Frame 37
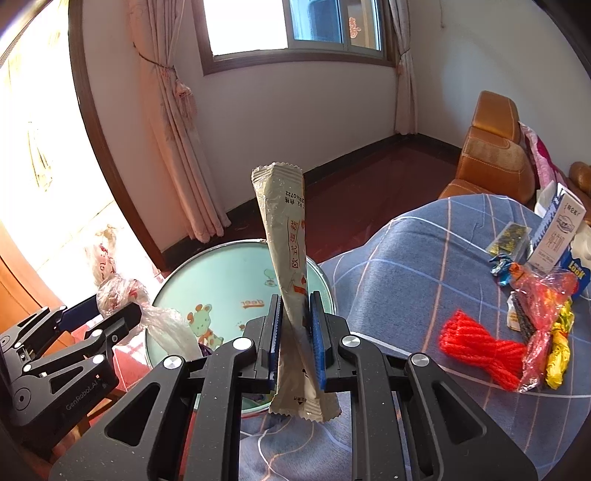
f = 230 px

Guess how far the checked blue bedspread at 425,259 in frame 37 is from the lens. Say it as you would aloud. twenty-three centimetres
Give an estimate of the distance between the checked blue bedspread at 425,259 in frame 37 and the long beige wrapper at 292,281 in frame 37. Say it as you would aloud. twenty centimetres
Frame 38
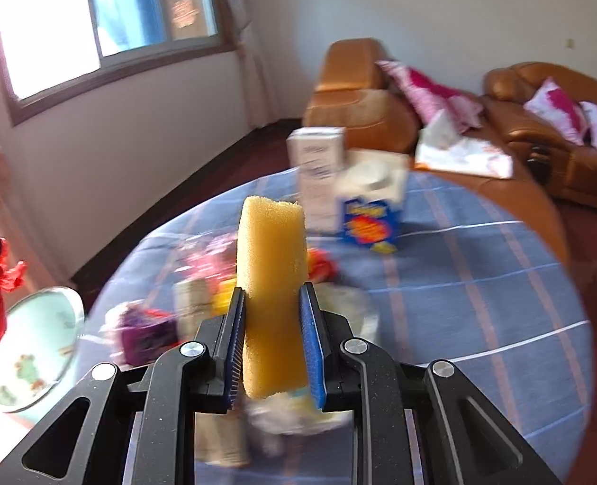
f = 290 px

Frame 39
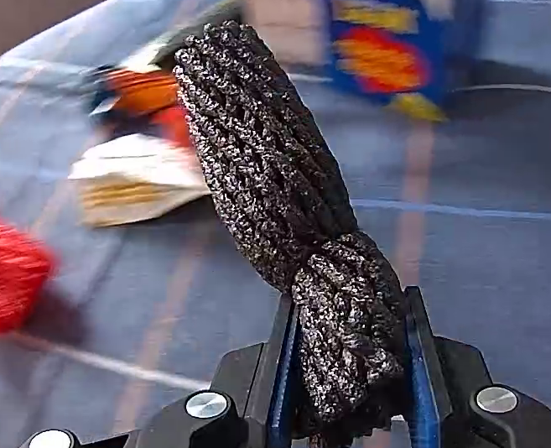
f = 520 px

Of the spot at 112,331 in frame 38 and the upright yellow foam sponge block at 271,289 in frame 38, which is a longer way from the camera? the spot at 112,331 in frame 38
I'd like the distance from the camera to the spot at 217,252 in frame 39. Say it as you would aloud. twenty-two centimetres
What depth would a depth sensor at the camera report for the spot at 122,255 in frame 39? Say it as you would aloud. twenty-three centimetres
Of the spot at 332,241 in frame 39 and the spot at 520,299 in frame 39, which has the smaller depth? the spot at 332,241 in frame 39
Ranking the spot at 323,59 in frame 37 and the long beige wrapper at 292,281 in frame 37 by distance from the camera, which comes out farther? the spot at 323,59 in frame 37
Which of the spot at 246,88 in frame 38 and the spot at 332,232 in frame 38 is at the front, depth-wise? the spot at 332,232 in frame 38
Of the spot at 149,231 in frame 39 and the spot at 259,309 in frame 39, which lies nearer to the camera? the spot at 259,309 in frame 39
